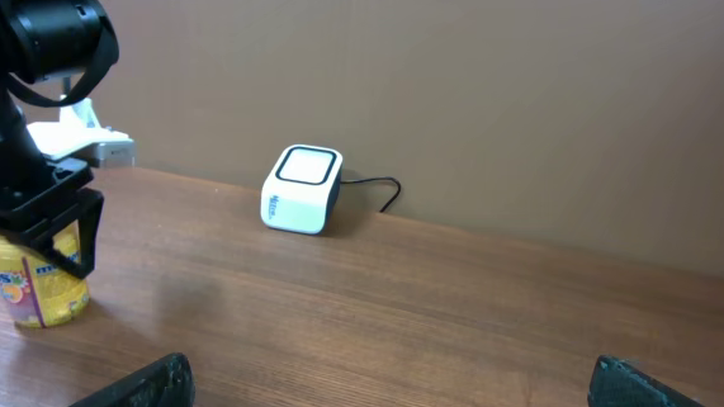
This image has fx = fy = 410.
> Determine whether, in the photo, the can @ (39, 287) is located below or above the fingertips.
above
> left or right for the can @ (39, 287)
left
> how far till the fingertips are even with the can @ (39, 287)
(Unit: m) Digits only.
0.201
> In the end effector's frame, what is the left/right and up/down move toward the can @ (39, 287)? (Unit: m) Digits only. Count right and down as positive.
-0.283, 0.111
